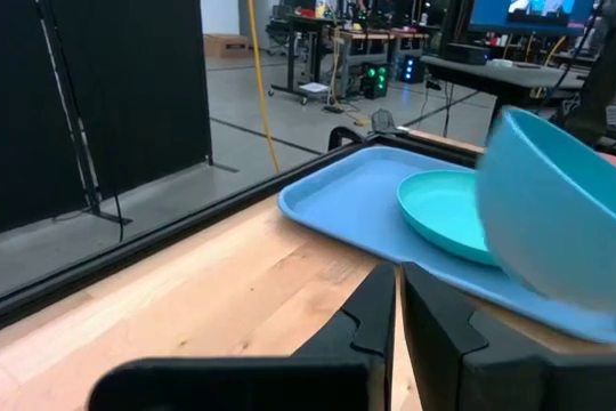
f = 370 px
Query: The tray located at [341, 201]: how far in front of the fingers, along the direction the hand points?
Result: Roughly 16.7 inches.
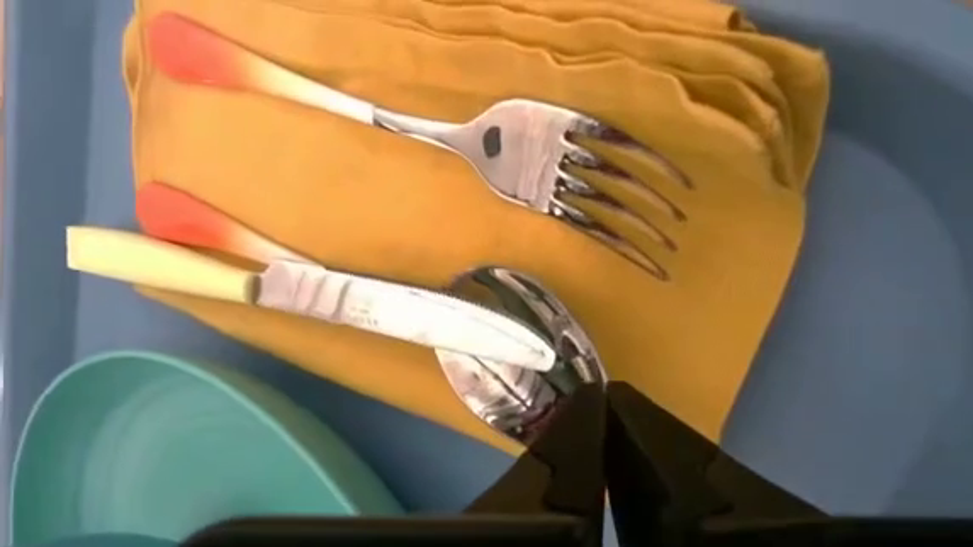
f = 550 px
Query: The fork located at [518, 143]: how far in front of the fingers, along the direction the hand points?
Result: Roughly 1.5 inches.
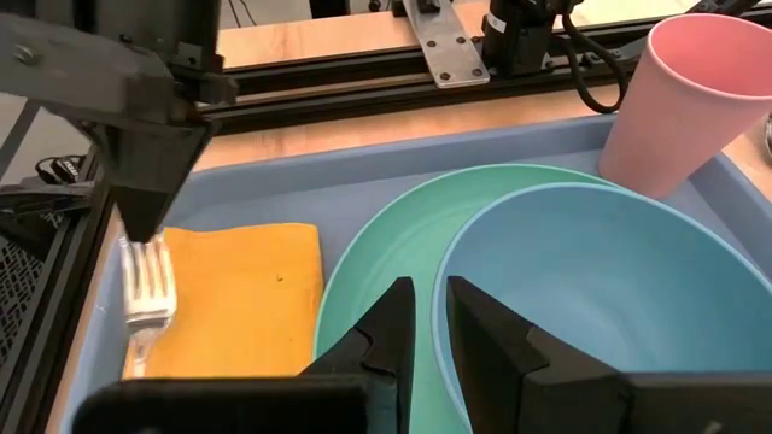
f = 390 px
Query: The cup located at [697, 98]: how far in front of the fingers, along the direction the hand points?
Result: Roughly 4.9 inches.
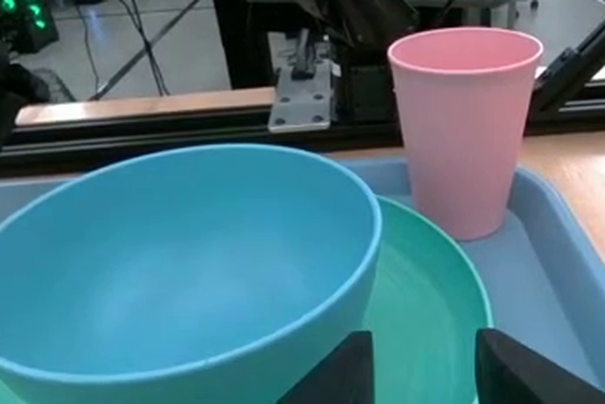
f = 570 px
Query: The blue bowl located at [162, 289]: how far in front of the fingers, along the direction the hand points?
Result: Roughly 5.8 inches.
